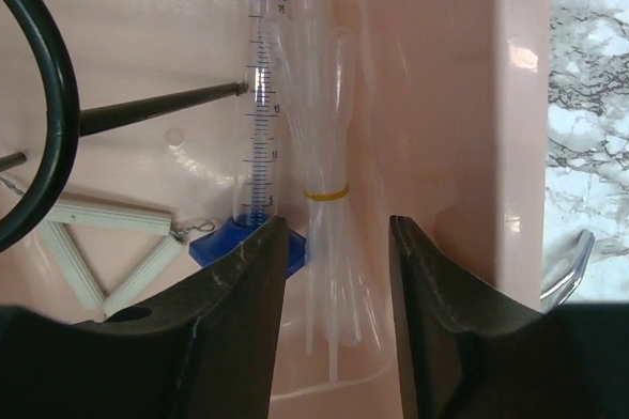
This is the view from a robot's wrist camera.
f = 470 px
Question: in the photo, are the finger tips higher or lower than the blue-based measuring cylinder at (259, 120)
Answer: lower

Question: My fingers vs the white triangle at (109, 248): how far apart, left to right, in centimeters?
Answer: left 12 cm

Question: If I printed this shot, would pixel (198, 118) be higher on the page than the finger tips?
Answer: yes

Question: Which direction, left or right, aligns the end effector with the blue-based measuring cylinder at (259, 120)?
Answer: left

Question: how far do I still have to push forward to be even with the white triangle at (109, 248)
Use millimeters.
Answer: 37 mm

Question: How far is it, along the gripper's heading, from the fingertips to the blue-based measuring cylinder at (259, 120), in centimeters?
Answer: 7 cm

